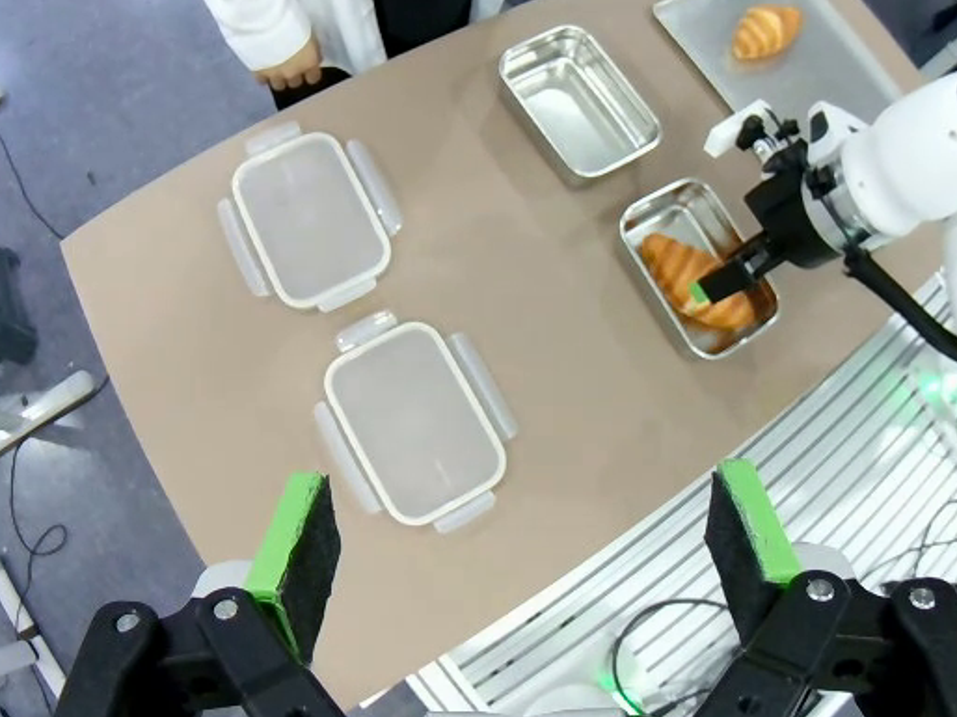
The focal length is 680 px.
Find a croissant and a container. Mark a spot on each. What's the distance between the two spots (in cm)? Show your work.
Croissant: pixel (769, 27), depth ≈ 83.0 cm
Container: pixel (591, 123), depth ≈ 78.8 cm
Offset across the image ≈ 30.1 cm
Depth offset = 83.0 - 78.8 = 4.2 cm
Distance = sqrt(offset across the image^2 + depth offset^2) = sqrt(30.1^2 + 4.2^2) = 30.4 cm
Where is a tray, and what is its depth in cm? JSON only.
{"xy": [827, 64], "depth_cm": 88.9}
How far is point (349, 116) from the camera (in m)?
0.743
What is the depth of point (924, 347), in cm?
92.6
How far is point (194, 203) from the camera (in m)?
0.689
